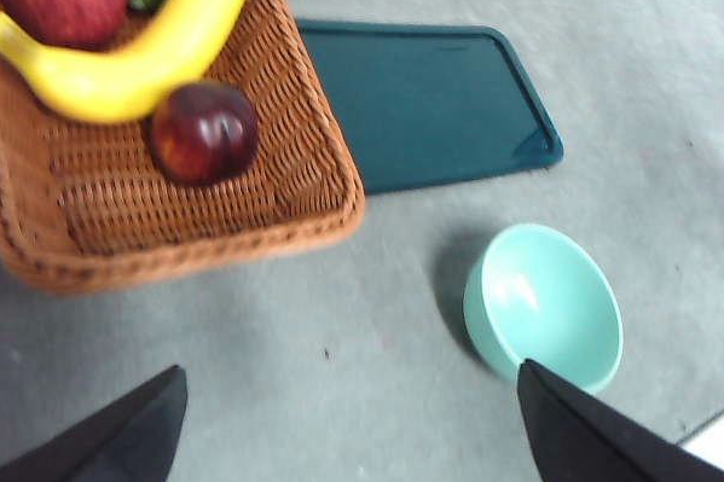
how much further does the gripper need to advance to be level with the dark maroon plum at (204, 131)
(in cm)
Close to 20.3 cm.
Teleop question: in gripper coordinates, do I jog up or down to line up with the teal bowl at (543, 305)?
To aim directly at the teal bowl at (543, 305), the end effector must shift, in its own frame, down.
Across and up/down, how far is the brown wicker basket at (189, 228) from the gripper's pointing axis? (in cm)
The alignment correction needed for the brown wicker basket at (189, 228) in the gripper's own frame is 10.5 cm to the left and 4.0 cm down.
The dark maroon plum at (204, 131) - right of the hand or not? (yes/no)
no
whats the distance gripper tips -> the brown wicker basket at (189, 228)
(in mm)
The fingertips are 248 mm from the brown wicker basket at (189, 228).
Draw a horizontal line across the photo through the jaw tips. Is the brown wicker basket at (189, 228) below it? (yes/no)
No.
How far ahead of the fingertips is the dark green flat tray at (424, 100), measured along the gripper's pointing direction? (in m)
Looks like 0.399 m.
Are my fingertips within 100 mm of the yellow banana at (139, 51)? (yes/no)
no
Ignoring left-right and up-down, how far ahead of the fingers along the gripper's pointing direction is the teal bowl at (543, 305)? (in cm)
29.9 cm from the fingertips.
